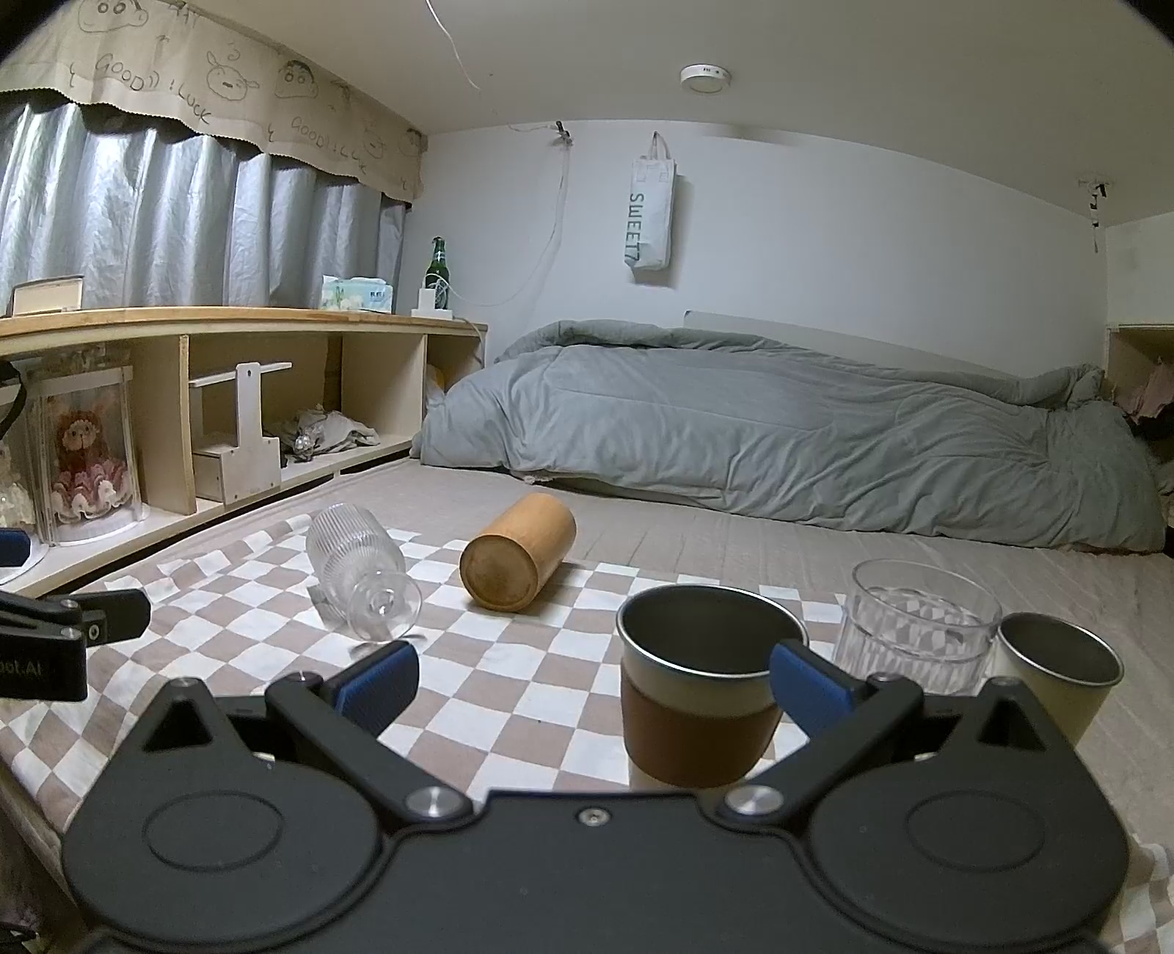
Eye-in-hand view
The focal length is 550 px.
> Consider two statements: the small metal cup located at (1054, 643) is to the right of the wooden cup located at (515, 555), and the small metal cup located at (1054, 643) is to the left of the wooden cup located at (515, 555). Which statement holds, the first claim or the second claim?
The first claim
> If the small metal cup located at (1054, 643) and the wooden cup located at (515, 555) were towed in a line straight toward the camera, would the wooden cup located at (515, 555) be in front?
No
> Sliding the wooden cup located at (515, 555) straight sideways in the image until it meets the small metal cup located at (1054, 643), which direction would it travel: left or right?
Right
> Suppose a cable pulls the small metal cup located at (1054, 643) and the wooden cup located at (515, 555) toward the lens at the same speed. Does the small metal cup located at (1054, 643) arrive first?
Yes
